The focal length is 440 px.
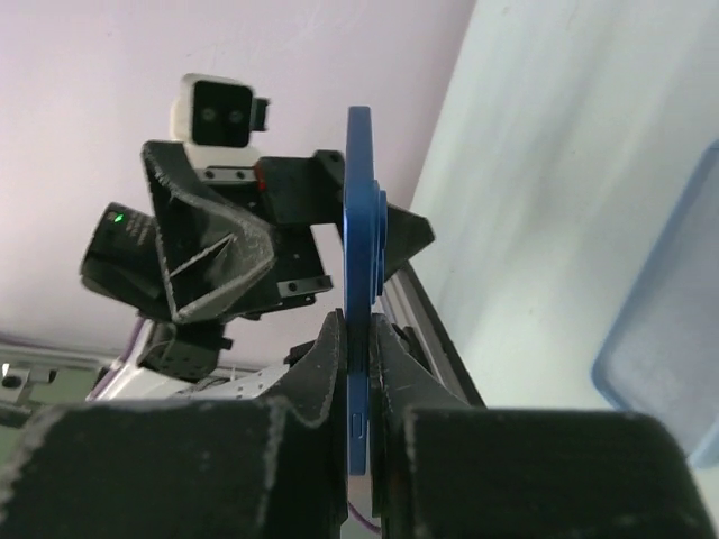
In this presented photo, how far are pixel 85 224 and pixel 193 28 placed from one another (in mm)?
333

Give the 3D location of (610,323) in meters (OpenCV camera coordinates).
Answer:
(0.149, 0.031, 0.264)

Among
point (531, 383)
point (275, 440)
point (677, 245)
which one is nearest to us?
point (275, 440)

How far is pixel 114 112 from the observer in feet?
1.971

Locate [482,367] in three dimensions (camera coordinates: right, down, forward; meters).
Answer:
(0.107, 0.087, 0.399)

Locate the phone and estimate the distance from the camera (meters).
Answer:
(360,213), 0.107 meters

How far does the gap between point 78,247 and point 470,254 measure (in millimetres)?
603

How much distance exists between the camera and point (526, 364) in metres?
0.337

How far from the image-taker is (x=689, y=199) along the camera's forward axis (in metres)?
0.228

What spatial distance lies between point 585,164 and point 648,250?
0.091 metres

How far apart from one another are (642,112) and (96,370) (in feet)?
2.874

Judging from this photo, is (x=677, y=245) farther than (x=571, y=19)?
No

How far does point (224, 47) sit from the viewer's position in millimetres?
583

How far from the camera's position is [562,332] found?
0.304 m

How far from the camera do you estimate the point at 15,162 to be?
61.3cm

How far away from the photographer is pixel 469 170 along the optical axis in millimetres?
497

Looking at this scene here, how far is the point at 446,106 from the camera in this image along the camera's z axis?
1.969 feet

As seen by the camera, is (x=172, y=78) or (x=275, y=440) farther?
(x=172, y=78)
